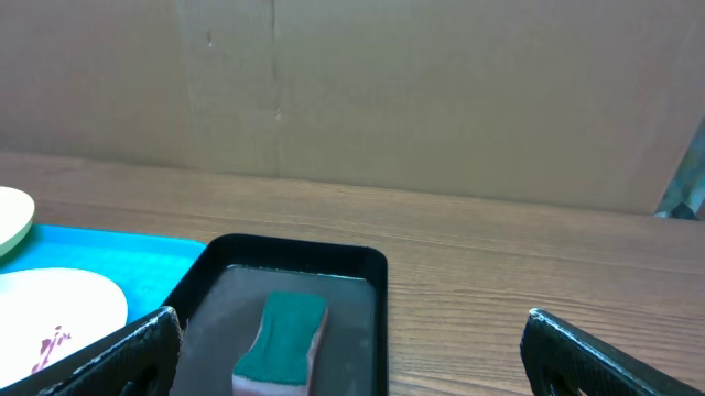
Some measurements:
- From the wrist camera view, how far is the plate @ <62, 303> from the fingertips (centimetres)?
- Around 35.3 cm
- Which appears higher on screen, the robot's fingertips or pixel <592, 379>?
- The robot's fingertips
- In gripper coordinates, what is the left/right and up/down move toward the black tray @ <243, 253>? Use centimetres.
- Left by 11.8 cm, then down by 15.0 cm
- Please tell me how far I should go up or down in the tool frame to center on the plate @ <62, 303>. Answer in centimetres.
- Down by 15.1 cm
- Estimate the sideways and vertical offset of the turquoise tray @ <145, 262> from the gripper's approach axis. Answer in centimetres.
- Left by 22.8 cm, then down by 16.0 cm
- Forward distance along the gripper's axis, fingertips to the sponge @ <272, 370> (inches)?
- Around 4.2 in
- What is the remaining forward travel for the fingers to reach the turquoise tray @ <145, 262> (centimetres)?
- Around 25.6 cm
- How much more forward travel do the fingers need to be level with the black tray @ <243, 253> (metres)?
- Around 0.260 m
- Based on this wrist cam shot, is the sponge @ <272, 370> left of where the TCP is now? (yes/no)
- Yes
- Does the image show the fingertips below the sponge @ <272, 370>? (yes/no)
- No
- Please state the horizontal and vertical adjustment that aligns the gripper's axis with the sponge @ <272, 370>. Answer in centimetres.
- Left by 5.5 cm, then down by 14.6 cm
